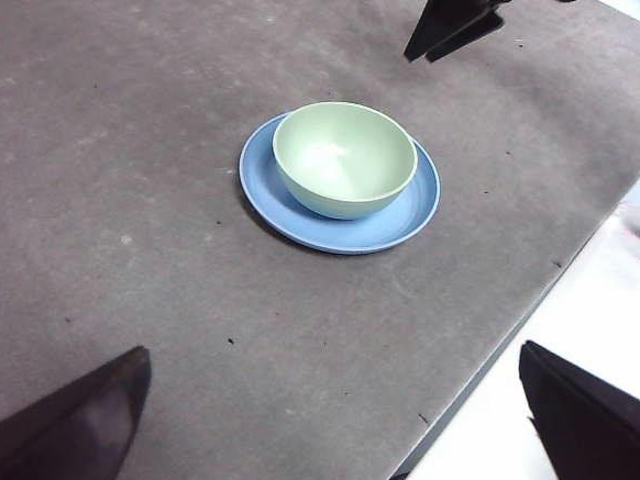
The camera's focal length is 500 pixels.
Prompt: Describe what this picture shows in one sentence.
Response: A pale green bowl sits on a blue plate on a dark greyish-brown surface, with dark gripper parts visible at the edges of the view.

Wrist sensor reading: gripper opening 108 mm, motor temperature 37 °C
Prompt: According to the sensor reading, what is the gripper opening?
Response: 108 mm

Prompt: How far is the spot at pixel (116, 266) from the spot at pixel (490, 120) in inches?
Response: approximately 18.3 inches

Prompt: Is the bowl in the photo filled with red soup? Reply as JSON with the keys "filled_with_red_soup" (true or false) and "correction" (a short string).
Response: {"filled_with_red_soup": false, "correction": "The bowl looks empty."}

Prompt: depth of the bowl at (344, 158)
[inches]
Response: approximately 20.6 inches

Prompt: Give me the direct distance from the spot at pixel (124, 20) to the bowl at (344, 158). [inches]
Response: approximately 14.5 inches

